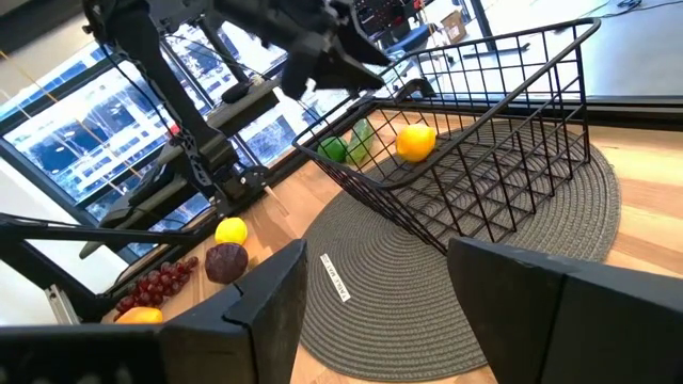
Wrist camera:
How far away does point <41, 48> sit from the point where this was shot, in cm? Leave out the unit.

339.2

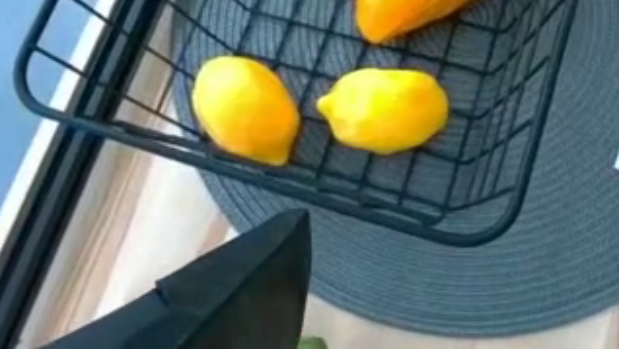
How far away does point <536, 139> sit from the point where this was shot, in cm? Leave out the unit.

23.1

